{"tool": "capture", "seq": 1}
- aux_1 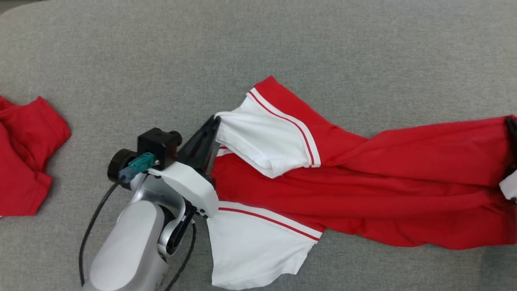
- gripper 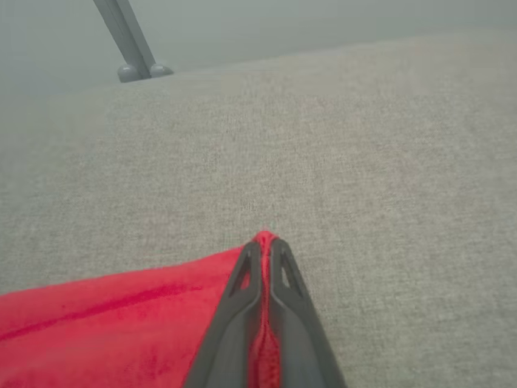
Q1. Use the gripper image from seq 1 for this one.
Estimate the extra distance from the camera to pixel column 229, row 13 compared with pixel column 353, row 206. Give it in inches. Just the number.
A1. 13.5

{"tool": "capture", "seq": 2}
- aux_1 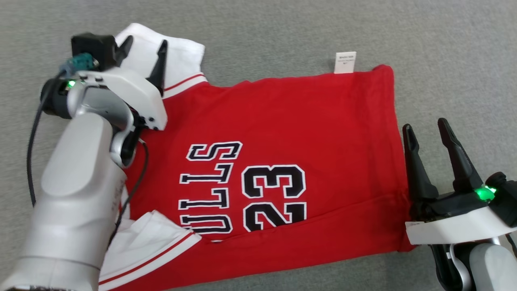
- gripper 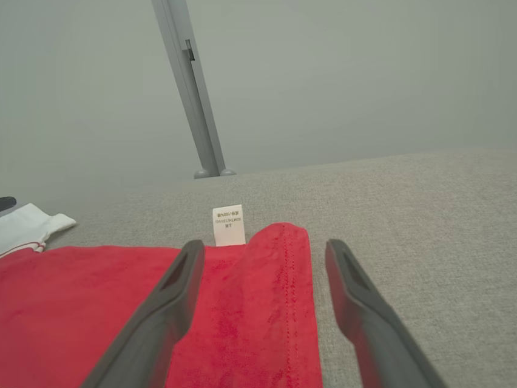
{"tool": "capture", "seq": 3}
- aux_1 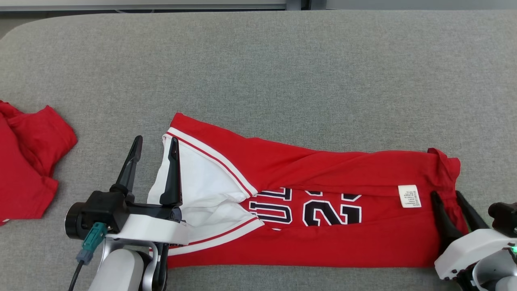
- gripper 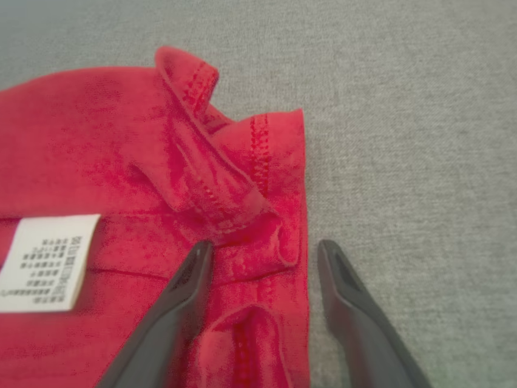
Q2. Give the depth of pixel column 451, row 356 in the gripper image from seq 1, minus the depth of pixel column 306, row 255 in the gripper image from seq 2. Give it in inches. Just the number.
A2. -3.9

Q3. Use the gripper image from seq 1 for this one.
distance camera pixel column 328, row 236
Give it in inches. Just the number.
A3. 5.3

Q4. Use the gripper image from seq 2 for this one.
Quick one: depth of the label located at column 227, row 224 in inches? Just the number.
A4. 9.3

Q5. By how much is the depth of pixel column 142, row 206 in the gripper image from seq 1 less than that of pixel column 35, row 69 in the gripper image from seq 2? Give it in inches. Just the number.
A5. 18.6

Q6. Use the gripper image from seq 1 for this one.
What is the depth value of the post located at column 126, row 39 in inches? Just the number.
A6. 21.0

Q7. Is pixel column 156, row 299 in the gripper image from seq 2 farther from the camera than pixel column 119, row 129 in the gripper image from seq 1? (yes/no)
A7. no

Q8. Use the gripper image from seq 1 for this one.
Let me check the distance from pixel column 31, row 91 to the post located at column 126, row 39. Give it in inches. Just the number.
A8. 9.6

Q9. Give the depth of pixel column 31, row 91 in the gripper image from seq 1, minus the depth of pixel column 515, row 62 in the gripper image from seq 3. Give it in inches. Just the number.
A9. 18.6

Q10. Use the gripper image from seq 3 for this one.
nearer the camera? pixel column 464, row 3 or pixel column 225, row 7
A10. pixel column 464, row 3

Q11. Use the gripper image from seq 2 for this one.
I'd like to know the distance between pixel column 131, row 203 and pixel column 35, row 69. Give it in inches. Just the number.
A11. 19.8

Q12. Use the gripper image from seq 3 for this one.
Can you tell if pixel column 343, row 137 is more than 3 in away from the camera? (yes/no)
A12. yes

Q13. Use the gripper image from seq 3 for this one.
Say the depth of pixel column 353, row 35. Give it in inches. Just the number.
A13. 6.2

